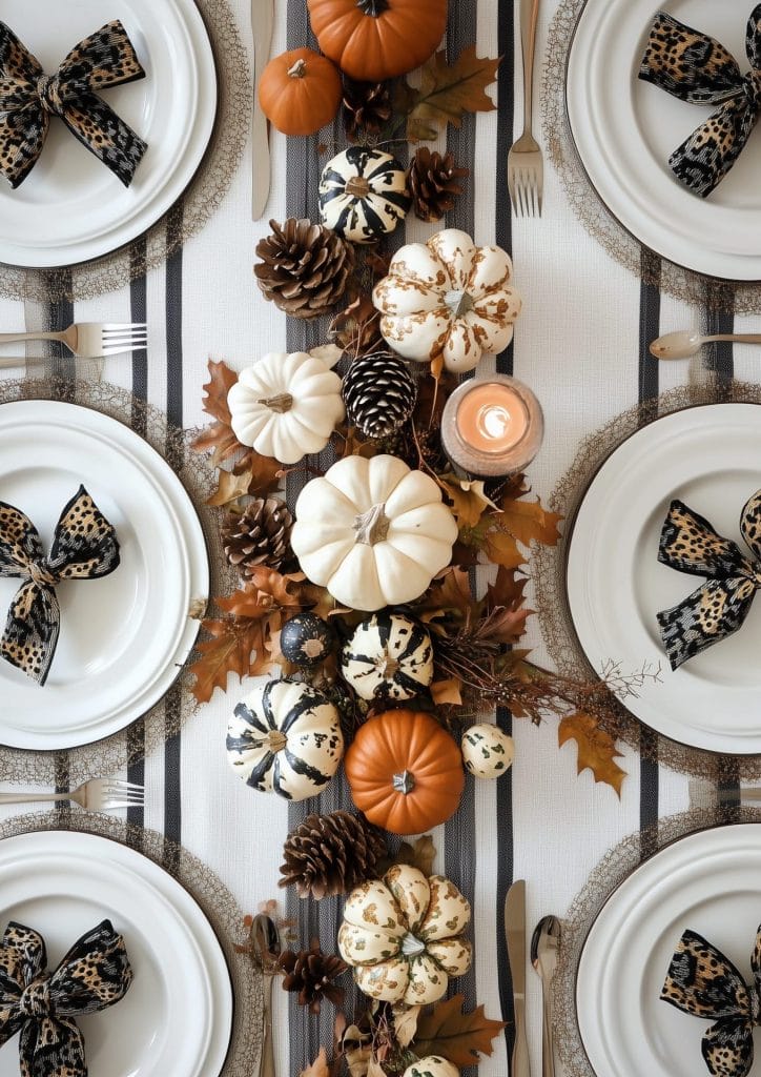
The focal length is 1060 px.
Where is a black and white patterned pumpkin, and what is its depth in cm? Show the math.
Pixel: (285, 740)
Edges: (258, 686), (315, 795)
Apparent size = sqrt((315 - 258)**2 + (795 - 686)**2) = 123 px
Physical size ~ 9.3 cm
Distance = focal length * physical size / apparent size = 1060 * 9.3 / 123 = 80.1 cm
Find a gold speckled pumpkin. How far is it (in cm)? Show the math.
Pixel: (406, 936)
Edges: (402, 1001), (409, 866)
Apparent size = sqrt((409 - 402)**2 + (1001 - 866)**2) = 135 px
Physical size ~ 10.2 cm
Distance = focal length * physical size / apparent size = 1060 * 10.2 / 135 = 80.1 cm
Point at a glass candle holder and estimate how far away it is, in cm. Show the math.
Pixel: (492, 427)
Edges: (444, 449), (539, 404)
Apparent size = sqrt((539 - 444)**2 + (449 - 404)**2) = 105 px
Physical size ~ 7.7 cm
Distance = focal length * physical size / apparent size = 1060 * 7.7 / 105 = 77.7 cm
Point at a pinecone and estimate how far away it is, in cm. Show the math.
Pixel: (330, 854)
Edges: (281, 875), (382, 834)
Apparent size = sqrt((382 - 281)**2 + (875 - 834)**2) = 109 px
Physical size ~ 8.4 cm
Distance = focal length * physical size / apparent size = 1060 * 8.4 / 109 = 81.7 cm
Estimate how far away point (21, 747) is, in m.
0.859
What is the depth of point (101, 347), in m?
0.862
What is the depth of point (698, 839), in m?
0.848
